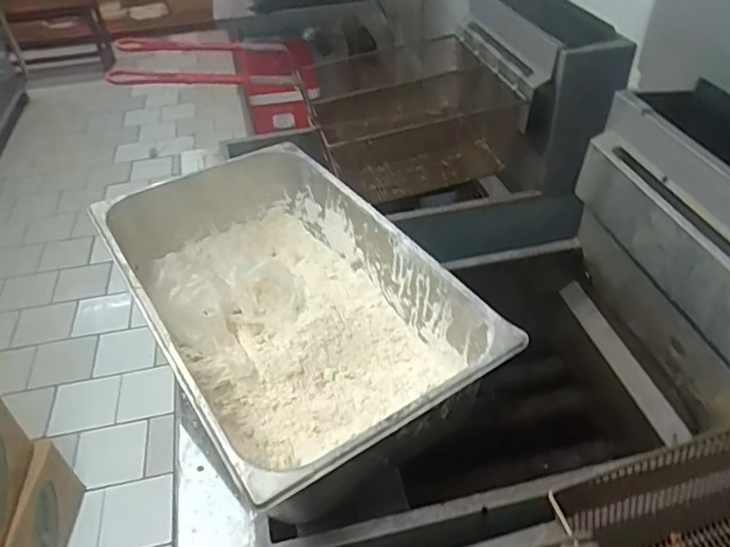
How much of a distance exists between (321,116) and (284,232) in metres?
0.27

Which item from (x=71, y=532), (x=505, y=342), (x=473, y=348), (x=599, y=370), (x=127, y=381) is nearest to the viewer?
(x=505, y=342)

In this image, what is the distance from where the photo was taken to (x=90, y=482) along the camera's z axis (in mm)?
1532

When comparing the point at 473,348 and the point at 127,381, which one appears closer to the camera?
the point at 473,348

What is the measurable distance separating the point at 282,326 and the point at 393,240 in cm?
18.3

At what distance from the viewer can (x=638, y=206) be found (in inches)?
27.83

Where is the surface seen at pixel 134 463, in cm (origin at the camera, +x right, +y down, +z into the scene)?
(-62.2, 51.2, 157.4)

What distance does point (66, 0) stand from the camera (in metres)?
1.99

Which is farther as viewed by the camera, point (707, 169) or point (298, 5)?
point (298, 5)

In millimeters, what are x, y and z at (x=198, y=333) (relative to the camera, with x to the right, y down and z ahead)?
(-208, 75, 733)

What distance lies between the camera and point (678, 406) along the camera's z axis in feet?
2.41

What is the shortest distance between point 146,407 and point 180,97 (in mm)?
1344

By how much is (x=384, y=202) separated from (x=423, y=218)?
0.236 feet

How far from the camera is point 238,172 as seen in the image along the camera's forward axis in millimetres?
868

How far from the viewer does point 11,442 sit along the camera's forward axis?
49.21 inches

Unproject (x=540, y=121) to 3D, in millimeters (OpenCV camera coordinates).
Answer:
(285, -247, 947)

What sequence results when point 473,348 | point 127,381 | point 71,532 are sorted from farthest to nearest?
1. point 127,381
2. point 71,532
3. point 473,348

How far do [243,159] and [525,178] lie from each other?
0.50 meters

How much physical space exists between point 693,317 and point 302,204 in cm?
55.1

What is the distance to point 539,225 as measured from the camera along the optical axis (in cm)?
102.2

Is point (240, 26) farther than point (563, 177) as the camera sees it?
Yes

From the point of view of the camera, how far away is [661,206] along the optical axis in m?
0.67

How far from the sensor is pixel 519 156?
39.84 inches
